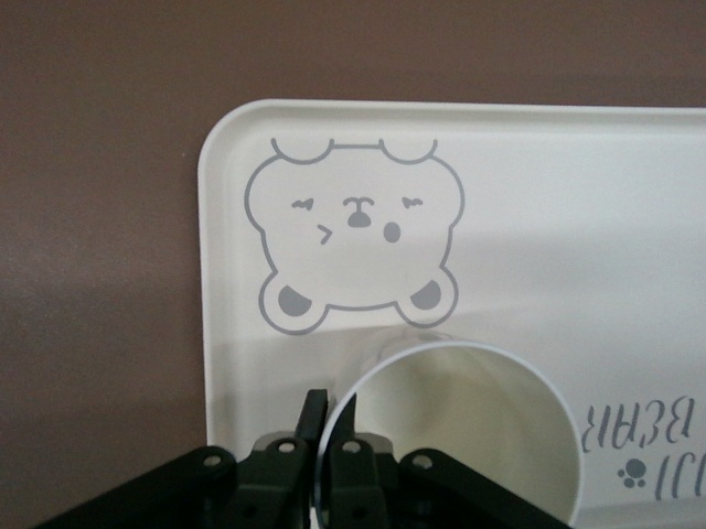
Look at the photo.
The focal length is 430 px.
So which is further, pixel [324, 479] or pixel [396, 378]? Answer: Out of pixel [324, 479] and pixel [396, 378], the one further from the camera is pixel [396, 378].
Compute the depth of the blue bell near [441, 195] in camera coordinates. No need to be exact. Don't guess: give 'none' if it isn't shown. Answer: none
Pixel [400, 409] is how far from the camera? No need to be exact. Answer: Pixel [400, 409] lies at roughly 8 inches from the camera.
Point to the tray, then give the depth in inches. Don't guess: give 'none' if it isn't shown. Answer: [552, 220], 8 inches
